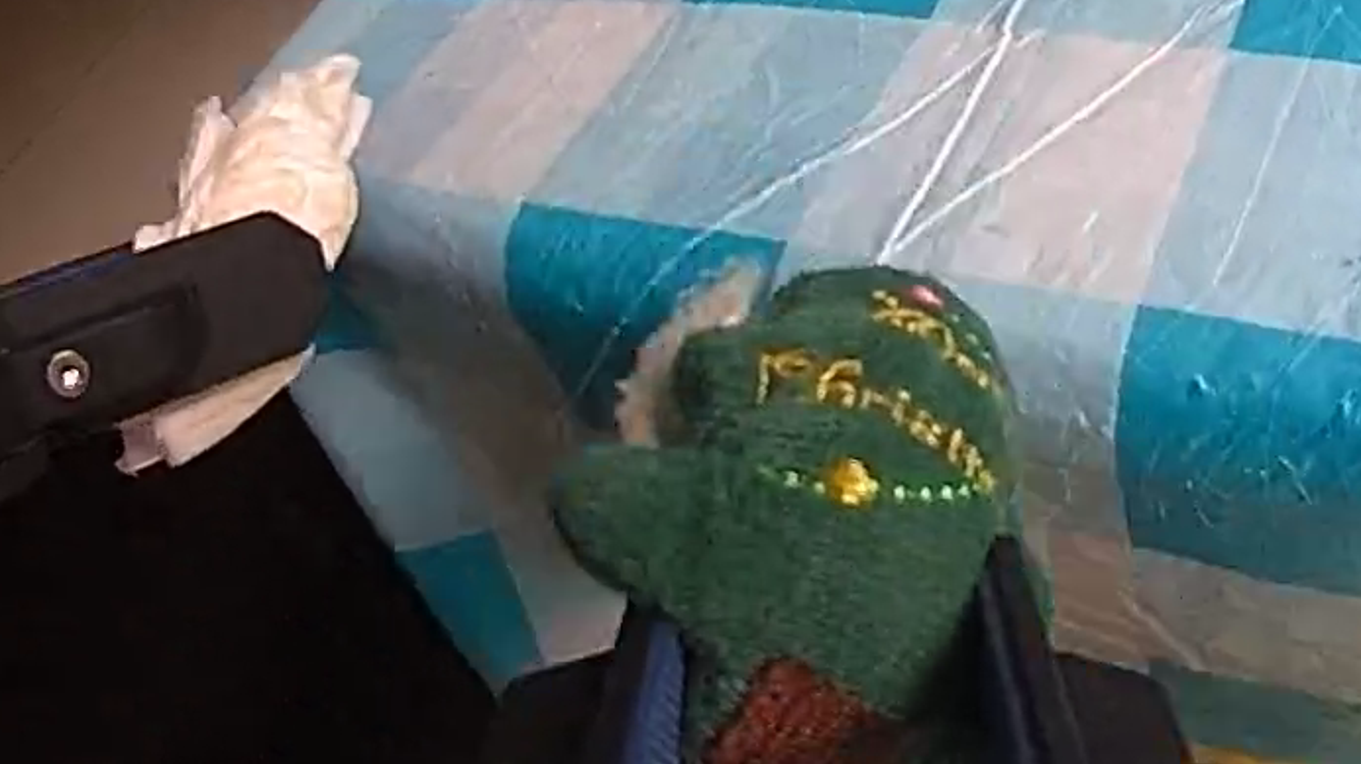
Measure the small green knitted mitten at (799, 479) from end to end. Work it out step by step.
Real span ≈ 4.4 cm
Endpoints: (721, 327), (922, 716)
Apparent span = √((922 − 721)² + (716 − 327)²) = 438 px
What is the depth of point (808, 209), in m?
0.186
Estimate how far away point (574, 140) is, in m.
0.213
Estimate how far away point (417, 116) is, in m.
0.234
